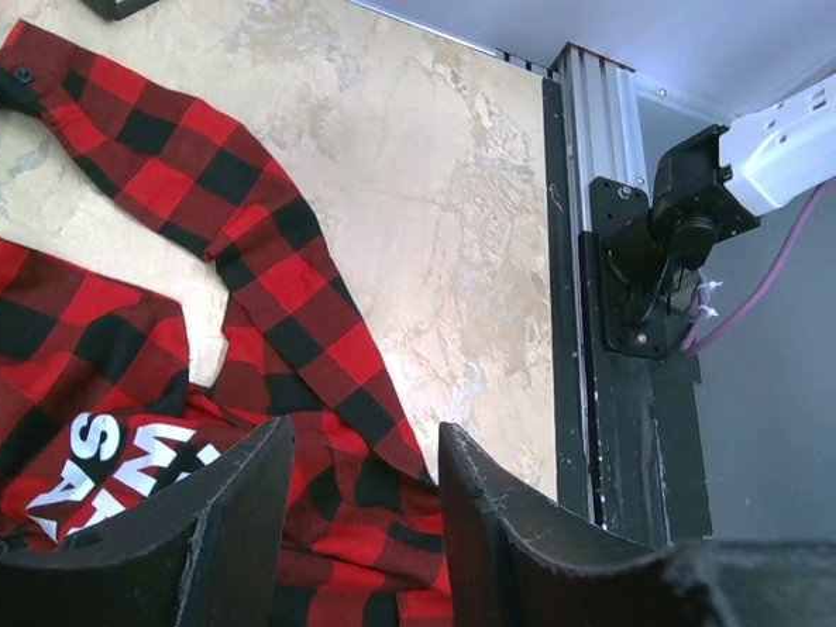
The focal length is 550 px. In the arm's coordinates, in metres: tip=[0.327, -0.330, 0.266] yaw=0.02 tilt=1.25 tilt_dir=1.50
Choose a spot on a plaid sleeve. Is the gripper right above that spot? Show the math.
Plaid sleeve: at (361, 599)
Spot straight below the gripper: (274, 517)
Offset right in the image ≈ 0.053 m
Offset up in the image ≈ -0.050 m
Image right, in the arm's axes = (cos(yaw), sin(yaw)) = (cos(0.02), sin(0.02)) = (1.000, 0.020)
Image up, in the arm's axes = (-sin(yaw), cos(yaw)) = (-0.020, 1.000)
Move = offset right × image right + offset up × image up = 0.053 × (1.000, 0.020) + (-0.050) × (-0.020, 1.000) = (0.054, -0.049) m
Target = tip + move = (0.327, -0.330) + (0.054, -0.049) = (0.381, -0.379) m
Length of the move = √(0.054² + (-0.049)²) = 0.073 m
Lined up (within 0.02 m)? 0.073 ≥ 0.02, so no
